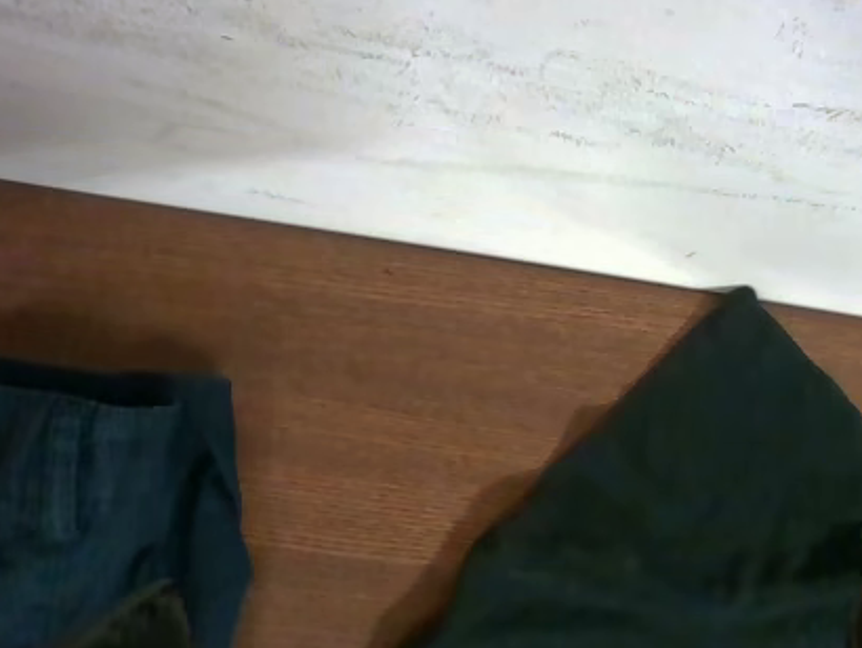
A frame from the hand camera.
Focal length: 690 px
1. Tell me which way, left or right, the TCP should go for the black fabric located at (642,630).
right
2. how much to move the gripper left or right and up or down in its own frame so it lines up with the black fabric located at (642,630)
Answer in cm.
5.3 to the right; 16.7 down
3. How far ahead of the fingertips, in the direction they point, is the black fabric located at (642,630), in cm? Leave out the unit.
15.3
